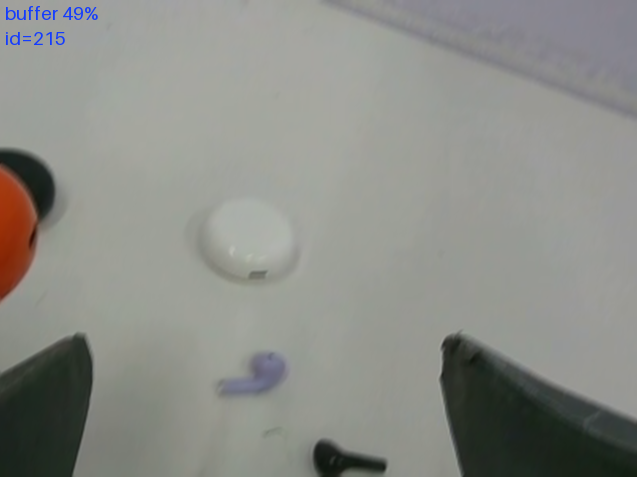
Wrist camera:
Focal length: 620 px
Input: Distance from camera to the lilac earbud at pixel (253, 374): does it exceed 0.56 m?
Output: No.
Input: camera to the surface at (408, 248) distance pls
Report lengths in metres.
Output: About 0.360 m.
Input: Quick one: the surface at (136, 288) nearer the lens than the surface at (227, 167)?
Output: Yes.
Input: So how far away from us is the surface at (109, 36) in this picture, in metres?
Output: About 0.427 m.
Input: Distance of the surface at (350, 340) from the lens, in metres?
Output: About 0.305 m.
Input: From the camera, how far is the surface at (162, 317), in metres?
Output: About 0.284 m.
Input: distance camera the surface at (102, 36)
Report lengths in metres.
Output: About 0.425 m.
